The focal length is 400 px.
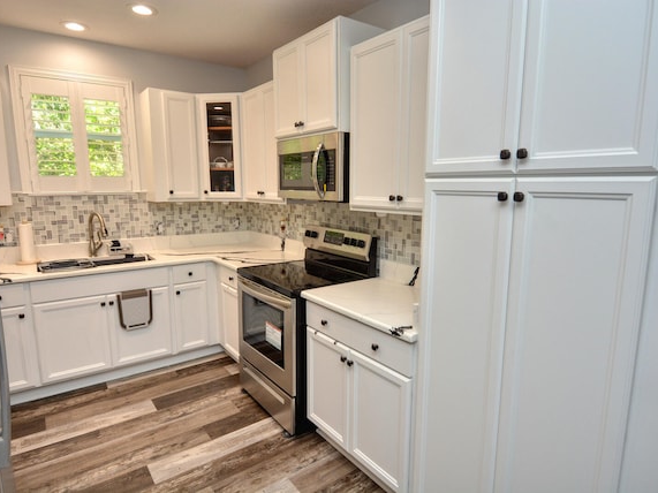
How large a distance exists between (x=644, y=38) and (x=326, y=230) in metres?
2.13

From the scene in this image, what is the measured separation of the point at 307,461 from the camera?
7.23ft

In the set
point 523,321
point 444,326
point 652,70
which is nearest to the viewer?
point 652,70

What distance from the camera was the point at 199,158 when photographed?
3523 millimetres

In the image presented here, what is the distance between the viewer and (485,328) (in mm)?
1353

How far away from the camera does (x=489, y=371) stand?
136cm

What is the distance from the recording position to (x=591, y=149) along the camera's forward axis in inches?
41.8

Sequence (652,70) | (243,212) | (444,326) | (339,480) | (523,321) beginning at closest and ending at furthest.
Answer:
(652,70)
(523,321)
(444,326)
(339,480)
(243,212)

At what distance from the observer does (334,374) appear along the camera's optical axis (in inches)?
82.2

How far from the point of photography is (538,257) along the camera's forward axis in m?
1.20

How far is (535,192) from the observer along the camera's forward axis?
3.91 feet

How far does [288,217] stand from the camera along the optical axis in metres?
3.57

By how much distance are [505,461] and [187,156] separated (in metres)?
3.18

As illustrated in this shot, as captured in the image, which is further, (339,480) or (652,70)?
(339,480)

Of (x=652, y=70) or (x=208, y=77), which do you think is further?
(x=208, y=77)

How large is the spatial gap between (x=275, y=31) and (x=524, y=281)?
2.62m

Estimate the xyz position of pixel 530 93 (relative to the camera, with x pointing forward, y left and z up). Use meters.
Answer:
(1.17, -0.59, 0.45)

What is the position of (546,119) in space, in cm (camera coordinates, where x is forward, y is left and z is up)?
(114, -63, 37)

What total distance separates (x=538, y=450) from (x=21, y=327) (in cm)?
305

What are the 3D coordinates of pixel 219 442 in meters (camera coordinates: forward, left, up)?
(2.37, 0.64, -1.15)

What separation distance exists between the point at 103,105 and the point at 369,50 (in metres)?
2.39

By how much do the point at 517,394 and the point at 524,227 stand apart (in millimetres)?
542

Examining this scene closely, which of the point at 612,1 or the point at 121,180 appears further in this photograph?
the point at 121,180
